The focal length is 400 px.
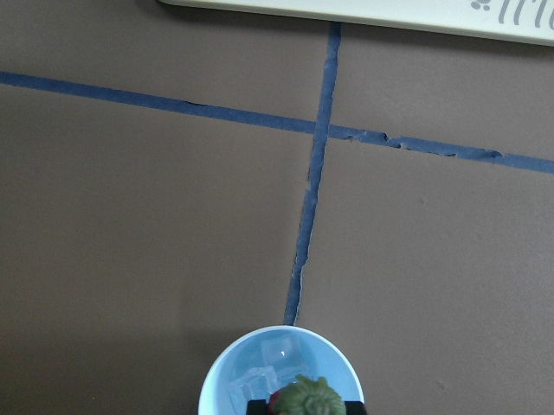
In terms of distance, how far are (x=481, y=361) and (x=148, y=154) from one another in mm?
273

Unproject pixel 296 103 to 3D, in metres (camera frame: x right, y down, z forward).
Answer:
(0.014, -0.079, 0.300)

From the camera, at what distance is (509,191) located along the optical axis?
0.290 meters

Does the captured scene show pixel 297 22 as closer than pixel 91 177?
No

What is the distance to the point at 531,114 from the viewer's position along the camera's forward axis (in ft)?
0.984

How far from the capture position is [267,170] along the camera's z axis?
29.1cm

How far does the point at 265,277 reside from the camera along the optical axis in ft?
0.915

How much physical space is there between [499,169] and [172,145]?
0.782 feet

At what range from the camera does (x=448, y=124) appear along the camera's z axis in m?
0.298

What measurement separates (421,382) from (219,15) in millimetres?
305

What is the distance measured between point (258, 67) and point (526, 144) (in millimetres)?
207

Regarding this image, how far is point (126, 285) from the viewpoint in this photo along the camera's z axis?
0.277 meters

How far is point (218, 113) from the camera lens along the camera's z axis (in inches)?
11.73

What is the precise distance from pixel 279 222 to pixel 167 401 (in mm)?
140

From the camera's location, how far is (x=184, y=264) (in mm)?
280

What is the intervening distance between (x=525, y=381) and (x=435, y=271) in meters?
0.093

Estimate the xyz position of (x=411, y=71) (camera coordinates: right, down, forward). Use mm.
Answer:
(101, -105, 305)

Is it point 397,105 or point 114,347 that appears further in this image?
point 397,105

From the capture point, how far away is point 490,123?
11.75 inches

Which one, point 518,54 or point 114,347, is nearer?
point 114,347

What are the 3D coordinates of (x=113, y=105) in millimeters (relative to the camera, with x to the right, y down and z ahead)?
(-121, -77, 299)
